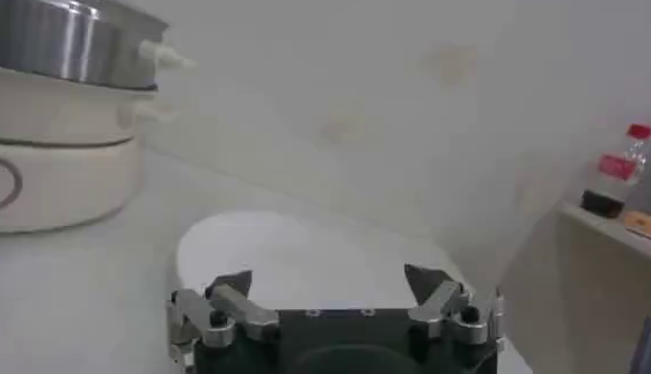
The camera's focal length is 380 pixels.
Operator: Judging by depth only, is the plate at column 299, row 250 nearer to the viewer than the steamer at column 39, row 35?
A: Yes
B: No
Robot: B
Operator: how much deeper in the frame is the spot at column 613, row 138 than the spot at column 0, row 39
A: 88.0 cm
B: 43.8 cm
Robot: B
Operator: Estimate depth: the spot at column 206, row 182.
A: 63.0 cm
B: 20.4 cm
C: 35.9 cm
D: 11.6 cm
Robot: A
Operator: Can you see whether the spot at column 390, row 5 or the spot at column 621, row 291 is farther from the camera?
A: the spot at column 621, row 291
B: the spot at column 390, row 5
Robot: A
